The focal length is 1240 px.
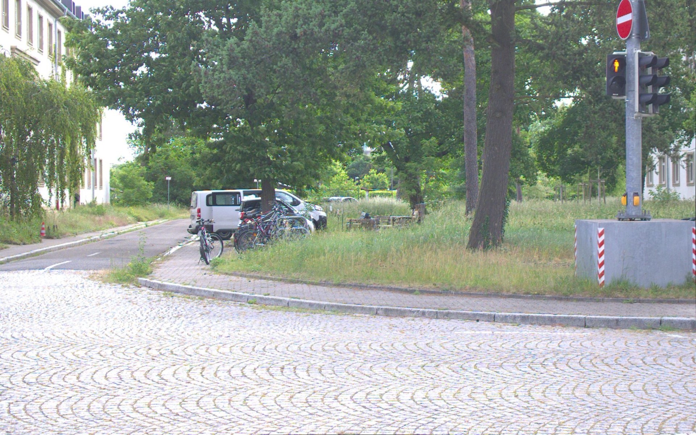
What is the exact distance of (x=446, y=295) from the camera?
18.3m

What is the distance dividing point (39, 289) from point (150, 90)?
59.6 feet

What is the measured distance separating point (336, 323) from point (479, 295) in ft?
11.2

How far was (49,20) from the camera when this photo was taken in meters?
64.6

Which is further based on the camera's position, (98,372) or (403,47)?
(403,47)

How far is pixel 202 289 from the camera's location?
2023 cm

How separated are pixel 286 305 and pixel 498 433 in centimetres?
1046

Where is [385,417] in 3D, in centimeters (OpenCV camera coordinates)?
(27, 140, 856)

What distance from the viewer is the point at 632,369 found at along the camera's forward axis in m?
10.6

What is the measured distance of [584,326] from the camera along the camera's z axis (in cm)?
1536

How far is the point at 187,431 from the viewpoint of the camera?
8.10m

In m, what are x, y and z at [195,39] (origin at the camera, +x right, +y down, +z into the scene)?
(-4.13, -4.76, 34.21)

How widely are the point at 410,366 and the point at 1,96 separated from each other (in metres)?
37.9

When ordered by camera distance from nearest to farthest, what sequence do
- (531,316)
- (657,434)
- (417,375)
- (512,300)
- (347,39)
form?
(657,434) → (417,375) → (531,316) → (512,300) → (347,39)

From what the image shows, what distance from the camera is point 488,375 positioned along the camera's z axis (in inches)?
407

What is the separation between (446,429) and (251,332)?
19.9ft

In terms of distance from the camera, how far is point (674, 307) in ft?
53.6

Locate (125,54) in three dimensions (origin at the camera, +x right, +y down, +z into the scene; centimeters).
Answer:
(-653, -469, 3687)

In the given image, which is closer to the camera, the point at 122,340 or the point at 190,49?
the point at 122,340

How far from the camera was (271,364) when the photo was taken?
36.5 ft

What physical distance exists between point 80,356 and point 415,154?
4923 centimetres

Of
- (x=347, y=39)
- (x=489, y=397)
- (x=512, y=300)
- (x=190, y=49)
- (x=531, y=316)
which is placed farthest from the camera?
(x=190, y=49)

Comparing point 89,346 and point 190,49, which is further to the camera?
point 190,49
